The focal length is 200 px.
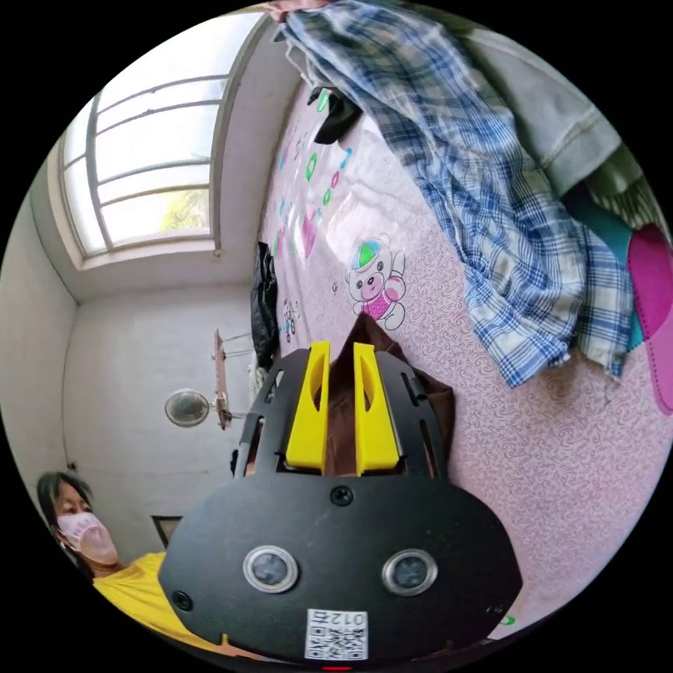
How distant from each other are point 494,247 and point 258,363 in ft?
4.130

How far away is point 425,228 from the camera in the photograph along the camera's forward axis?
183 millimetres

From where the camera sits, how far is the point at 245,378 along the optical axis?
1846 mm

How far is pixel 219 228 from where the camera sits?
61.20 inches

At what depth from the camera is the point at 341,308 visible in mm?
364

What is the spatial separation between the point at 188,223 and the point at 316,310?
2149 millimetres

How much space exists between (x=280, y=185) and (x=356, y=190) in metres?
0.917

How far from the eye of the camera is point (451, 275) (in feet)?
0.546

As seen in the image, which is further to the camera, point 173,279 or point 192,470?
point 173,279

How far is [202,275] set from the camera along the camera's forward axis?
1.954 m

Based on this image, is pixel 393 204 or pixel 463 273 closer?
pixel 463 273

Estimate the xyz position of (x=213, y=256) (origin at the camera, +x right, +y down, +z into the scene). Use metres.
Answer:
(-1.395, -0.967, 1.813)

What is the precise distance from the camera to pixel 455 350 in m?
0.170

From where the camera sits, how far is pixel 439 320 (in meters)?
0.184

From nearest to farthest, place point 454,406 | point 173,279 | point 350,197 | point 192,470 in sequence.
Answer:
point 454,406
point 350,197
point 192,470
point 173,279

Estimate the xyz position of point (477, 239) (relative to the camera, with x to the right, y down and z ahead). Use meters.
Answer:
(0.100, -0.075, 0.109)

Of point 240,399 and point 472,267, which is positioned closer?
point 472,267

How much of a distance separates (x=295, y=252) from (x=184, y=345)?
75.77 inches

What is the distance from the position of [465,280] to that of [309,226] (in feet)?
1.595

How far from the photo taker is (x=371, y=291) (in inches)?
11.05

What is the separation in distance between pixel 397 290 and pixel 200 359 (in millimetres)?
2185

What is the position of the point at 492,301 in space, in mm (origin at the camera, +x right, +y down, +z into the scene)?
(109, -30, 112)

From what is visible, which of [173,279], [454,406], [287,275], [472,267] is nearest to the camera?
[472,267]
